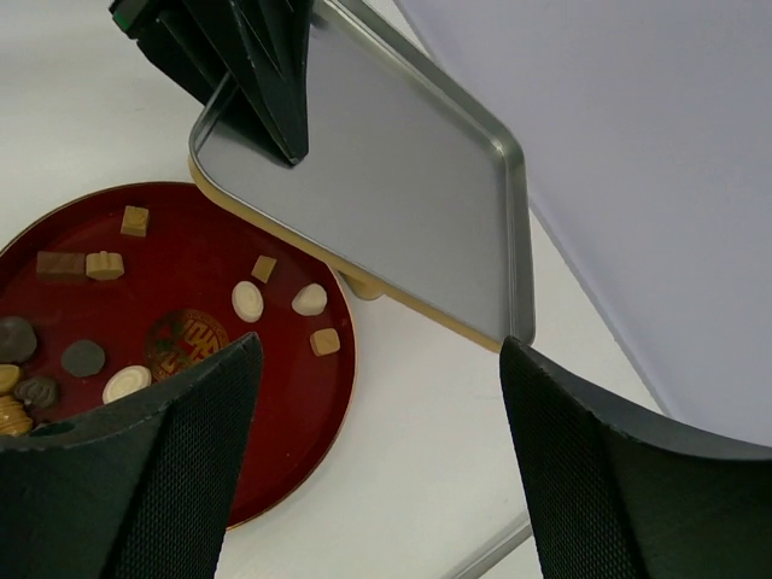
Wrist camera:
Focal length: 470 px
Input: To grab the chocolate seen at [17, 334], should the gripper head right or left in the camera's view?
Output: Left
Input: Would tapping the chocolate seen at [17, 334] from the left move it closer to the middle of the image?
Output: Yes
Input: Suppose the arm on whichever side of the frame is closer handles the red round lacquered plate seen at [167, 306]. Is that the right-side arm?
Output: No
